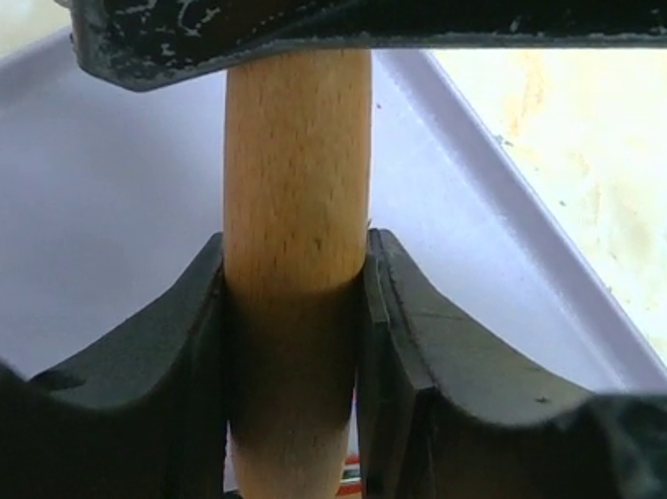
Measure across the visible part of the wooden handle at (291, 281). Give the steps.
Real size ≈ 2.0 cm
Opposite edges: (226, 280), (350, 282)
Size in pixels = sqrt((350 - 226)^2 + (282 - 280)^2) = 124 px
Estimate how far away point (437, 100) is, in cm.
22.1
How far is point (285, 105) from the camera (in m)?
0.10
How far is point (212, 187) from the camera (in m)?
0.20
